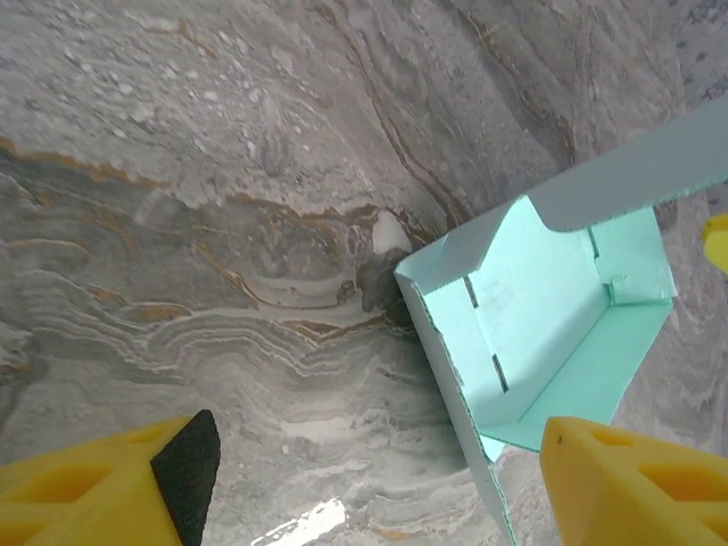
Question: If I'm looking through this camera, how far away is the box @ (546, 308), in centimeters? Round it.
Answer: 25 centimeters

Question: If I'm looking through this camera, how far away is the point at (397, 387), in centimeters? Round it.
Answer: 17 centimeters

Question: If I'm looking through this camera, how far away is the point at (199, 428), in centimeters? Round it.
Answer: 9 centimeters

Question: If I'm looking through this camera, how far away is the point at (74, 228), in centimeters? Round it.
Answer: 11 centimeters

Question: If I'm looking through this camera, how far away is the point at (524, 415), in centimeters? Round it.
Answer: 22 centimeters

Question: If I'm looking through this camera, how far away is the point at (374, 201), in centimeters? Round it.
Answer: 18 centimeters

